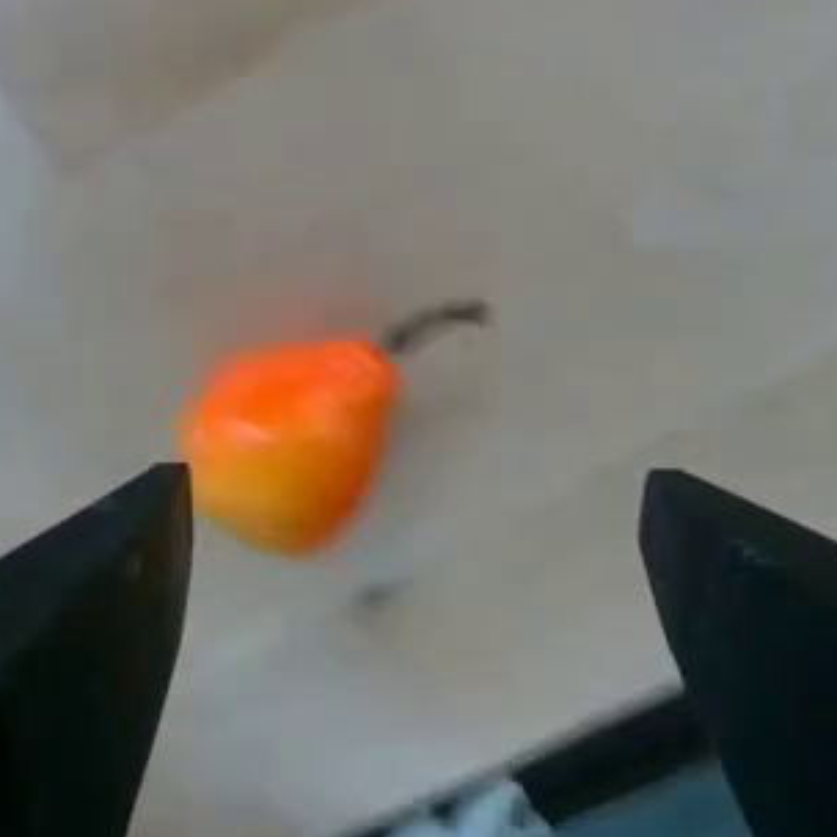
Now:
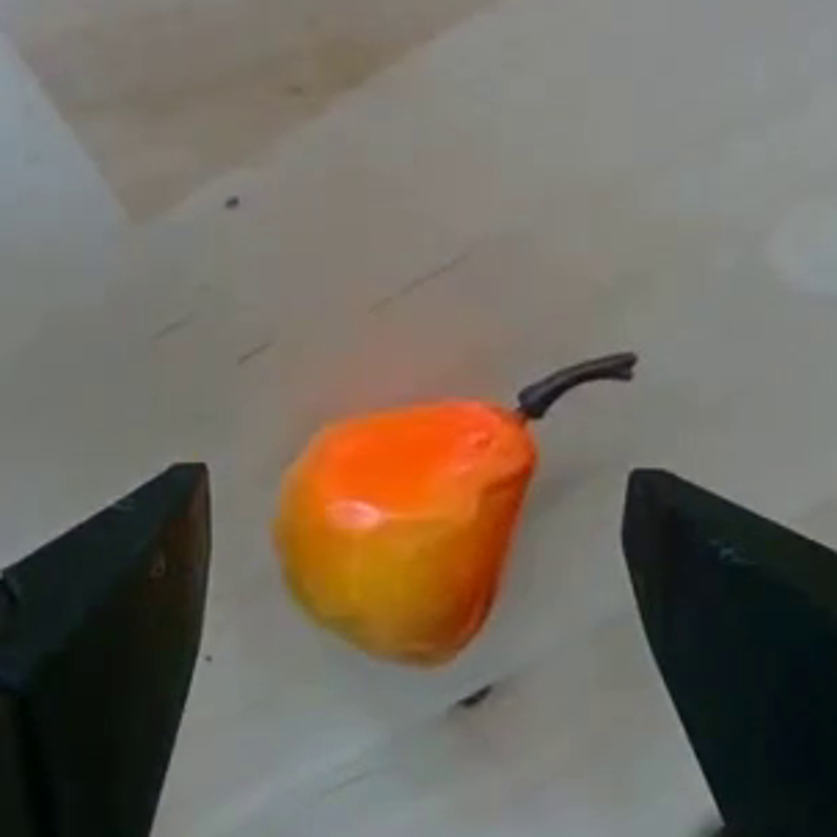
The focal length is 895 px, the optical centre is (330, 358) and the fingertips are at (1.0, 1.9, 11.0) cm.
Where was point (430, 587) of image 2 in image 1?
[312, 495]
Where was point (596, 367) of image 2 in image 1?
[445, 311]
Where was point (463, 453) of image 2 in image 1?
[341, 385]
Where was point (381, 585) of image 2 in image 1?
[269, 493]
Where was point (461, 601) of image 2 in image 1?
[338, 506]
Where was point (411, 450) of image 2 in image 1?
[295, 382]
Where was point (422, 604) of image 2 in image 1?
[305, 509]
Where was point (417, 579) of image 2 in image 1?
[300, 489]
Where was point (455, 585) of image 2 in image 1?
[333, 492]
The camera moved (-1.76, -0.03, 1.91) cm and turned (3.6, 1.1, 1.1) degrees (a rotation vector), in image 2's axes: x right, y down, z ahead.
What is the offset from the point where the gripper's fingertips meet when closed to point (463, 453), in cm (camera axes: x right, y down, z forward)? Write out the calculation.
In image 1: (341, 385)
Lens distortion: small
Corrected for the turn = (341, 385) rotated by (-3.6, -1.1, -1.1) degrees = (325, 441)
Parallax in x = 325 − 463 = -138 px
Pixels from centre = 325 − 330 = -5 px
Depth = (focal length × move right − pixels from centre × move ahead) ÷ parallax = (895 × (-1.76) − (-5) × 1.91) ÷ (-138) = (-1575.2 − (-9.55)) ÷ (-138) = -1565.65 ÷ (-138) = 11.3 cm
Right of the camera = (x − centre x) × depth ÷ focal length = (463 − 330) × 11.3 ÷ 895 = 1.7 cm
Down from the camera = (y − centre y) × depth ÷ focal length = (453 − 358) × 11.3 ÷ 895 = 1.2 cm
Offset = (right, down, depth) − fingertips = (1.7, 1.2, 11.3) − (1.0, 1.9, 11.0) = (0.7, -0.7, 0.3) cm
Between the fingers? maybe
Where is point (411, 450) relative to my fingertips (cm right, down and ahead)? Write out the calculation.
In image 1: (295, 382)
Lens distortion: small
Corrected for the turn = (295, 382) rotated by (-3.6, -1.1, -1.1) degrees = (279, 439)
Parallax in x = 279 − 411 = -132 px
Pixels from centre = 279 − 330 = -51 px
Depth = (focal length × move right − pixels from centre × move ahead) ÷ parallax = (895 × (-1.76) − (-51) × 1.91) ÷ (-132) = (-1575.2 − (-97.41)) ÷ (-132) = -1477.79 ÷ (-132) = 11.2 cm
Right of the camera = (x − centre x) × depth ÷ focal length = (411 − 330) × 11.2 ÷ 895 = 1.0 cm
Down from the camera = (y − centre y) × depth ÷ focal length = (450 − 358) × 11.2 ÷ 895 = 1.2 cm
Offset = (right, down, depth) − fingertips = (1.0, 1.2, 11.2) − (1.0, 1.9, 11.0) = (0.0, -0.7, 0.2) cm
Between the fingers? yes
